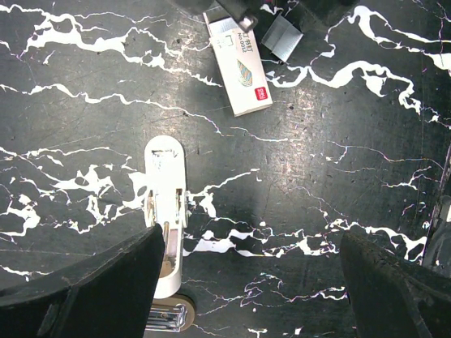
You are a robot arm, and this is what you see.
How far should the jaws open to grab the small white cardboard staple box? [cm]
2.8
How far does the small white cardboard staple box lie from the point of view of this shot? [cm]
21.4
Looking at this picture, how long is the small white cardboard staple box? [cm]
6.8
